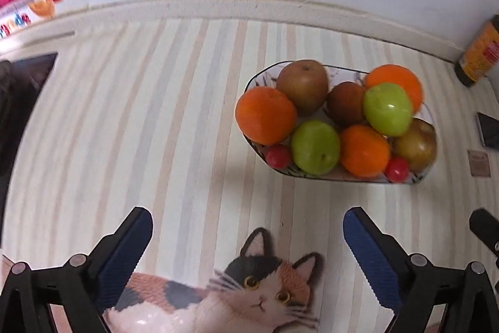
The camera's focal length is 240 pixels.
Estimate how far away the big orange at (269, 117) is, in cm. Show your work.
Real size ≈ 6.2 cm
Opposite edges: (238, 99), (292, 131)
Size in the image = √((292 − 238)² + (131 − 99)²) = 63 px
Distance = focal length × real size ÷ size in the image = 240 × 6.2 ÷ 63 = 23.6 cm
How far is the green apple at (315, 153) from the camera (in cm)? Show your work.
Real size ≈ 5.6 cm
Opposite edges: (315, 119), (315, 175)
Size in the image = 175 − 119 = 56 px
Distance = focal length × real size ÷ size in the image = 240 × 5.6 ÷ 56 = 24.0 cm
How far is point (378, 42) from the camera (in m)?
0.371
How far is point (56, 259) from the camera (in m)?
0.224
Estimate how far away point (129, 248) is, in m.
0.087
